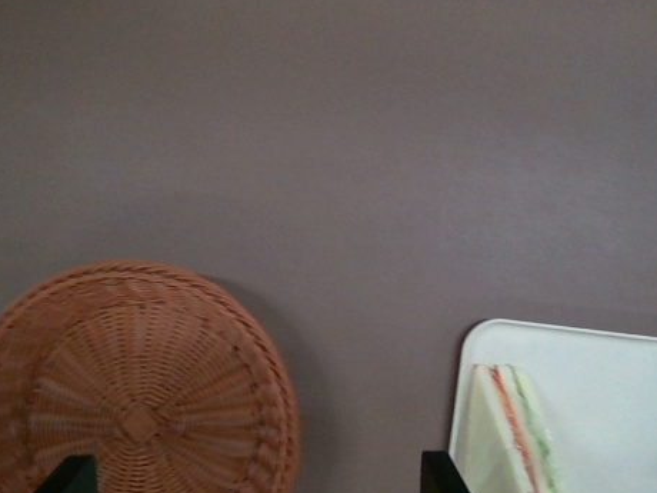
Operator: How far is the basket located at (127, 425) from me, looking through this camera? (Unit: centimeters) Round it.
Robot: That's 50 cm.
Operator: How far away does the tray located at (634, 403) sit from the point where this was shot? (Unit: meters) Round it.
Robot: I'd estimate 0.50 m.
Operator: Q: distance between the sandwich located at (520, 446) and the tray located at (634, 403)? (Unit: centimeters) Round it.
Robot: Somewhere around 14 cm.
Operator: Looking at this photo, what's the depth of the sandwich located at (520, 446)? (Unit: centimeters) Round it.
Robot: 45 cm or so.
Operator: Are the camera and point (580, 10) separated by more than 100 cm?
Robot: nope
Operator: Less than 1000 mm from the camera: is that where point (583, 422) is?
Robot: yep
